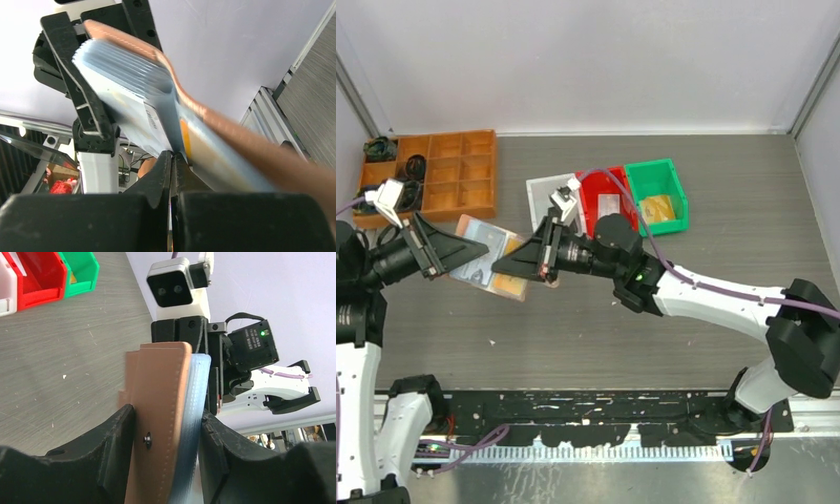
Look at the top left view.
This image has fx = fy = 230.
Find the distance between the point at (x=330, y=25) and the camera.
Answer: 43 centimeters or so.
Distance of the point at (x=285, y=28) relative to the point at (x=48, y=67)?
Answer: I'd say 52 centimeters.
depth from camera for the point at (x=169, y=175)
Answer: I'd say 10 centimeters.
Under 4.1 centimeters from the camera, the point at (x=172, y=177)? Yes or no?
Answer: no
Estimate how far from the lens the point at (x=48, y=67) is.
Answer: Roughly 27 centimeters from the viewpoint.
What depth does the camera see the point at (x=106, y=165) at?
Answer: That's 34 centimeters.
